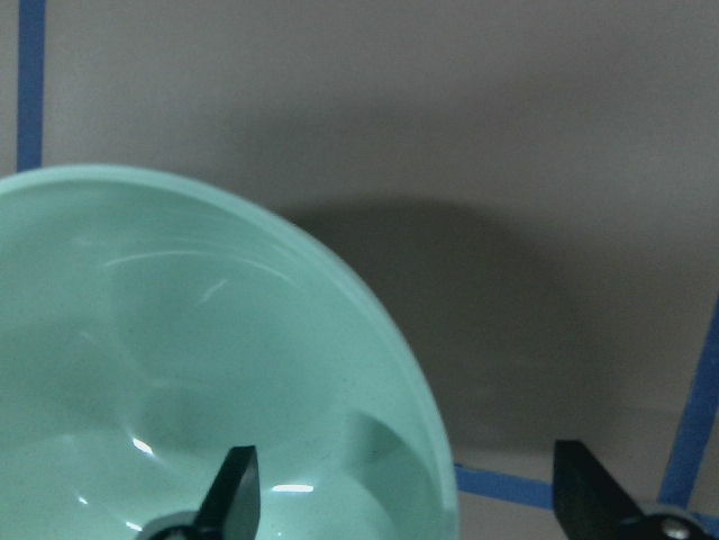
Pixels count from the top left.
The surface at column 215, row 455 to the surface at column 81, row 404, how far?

4.9 centimeters

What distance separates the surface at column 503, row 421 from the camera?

18.8 centimeters

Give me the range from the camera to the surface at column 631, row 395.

17.7 centimeters

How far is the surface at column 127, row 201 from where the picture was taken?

16.4 centimeters

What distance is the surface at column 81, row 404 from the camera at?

18.3 centimeters

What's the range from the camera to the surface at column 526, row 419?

18.6 centimeters

